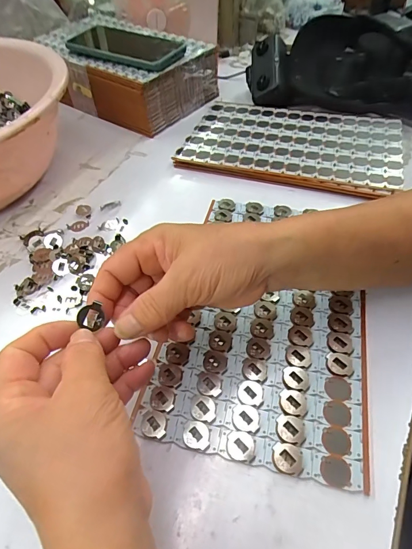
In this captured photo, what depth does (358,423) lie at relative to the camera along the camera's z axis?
0.246m

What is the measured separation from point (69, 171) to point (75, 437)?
1.259ft

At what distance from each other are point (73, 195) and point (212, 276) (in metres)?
0.283

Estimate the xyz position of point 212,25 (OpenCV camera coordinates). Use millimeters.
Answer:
(11, -458, 669)

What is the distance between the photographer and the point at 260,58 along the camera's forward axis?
20.77 inches

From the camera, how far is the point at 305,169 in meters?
0.418

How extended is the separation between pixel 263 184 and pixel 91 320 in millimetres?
277

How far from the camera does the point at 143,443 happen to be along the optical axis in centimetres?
24.7

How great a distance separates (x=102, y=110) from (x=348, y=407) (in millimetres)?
493

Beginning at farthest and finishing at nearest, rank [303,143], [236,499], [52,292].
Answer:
[303,143] > [52,292] > [236,499]

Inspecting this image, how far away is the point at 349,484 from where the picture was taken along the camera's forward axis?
0.223m

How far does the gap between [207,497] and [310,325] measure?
14.5 centimetres

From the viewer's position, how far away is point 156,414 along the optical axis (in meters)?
0.254

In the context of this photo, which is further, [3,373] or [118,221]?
[118,221]

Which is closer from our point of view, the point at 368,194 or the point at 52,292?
the point at 52,292

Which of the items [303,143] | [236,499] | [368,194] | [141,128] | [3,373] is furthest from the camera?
[141,128]

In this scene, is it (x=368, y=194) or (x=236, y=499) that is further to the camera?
(x=368, y=194)

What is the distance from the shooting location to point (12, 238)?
0.384m

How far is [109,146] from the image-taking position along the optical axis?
1.641ft

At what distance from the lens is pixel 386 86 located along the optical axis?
494mm

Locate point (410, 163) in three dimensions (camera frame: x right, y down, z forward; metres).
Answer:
(0.248, -0.134, 0.441)

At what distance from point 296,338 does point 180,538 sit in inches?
6.03

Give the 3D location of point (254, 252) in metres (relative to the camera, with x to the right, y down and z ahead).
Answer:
(0.029, -0.013, 0.220)
